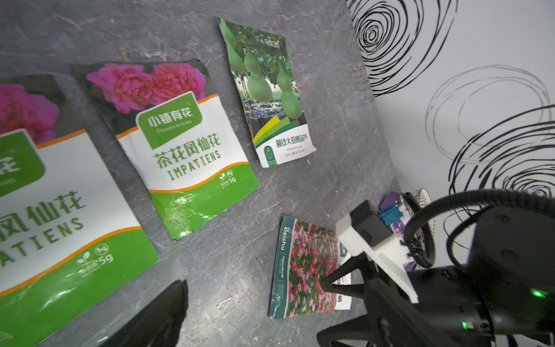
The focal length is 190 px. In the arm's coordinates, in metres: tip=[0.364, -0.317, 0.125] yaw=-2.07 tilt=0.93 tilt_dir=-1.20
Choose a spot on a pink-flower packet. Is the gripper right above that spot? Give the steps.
Pink-flower packet: at (186, 141)
Where the gripper would land: (194, 253)
Gap right in the image ≈ -0.017 m
Gap up in the image ≈ 0.096 m
Image right, in the arm's axes = (cos(yaw), sin(yaw)) = (cos(-2.07), sin(-2.07)) = (-0.479, -0.878)
Image up, in the arm's axes = (-sin(yaw), cos(yaw)) = (0.878, -0.479)
Move = gap right × image right + gap up × image up = -0.017 × (-0.479, -0.878) + 0.096 × (0.878, -0.479) = (0.092, -0.031) m
Goal = tip + move = (0.364, -0.317) + (0.092, -0.031) = (0.456, -0.348) m
Distance to move = √(0.092² + (-0.031)²) = 0.097 m
Lined up (within 0.02 m)? 0.097 ≥ 0.02, so no
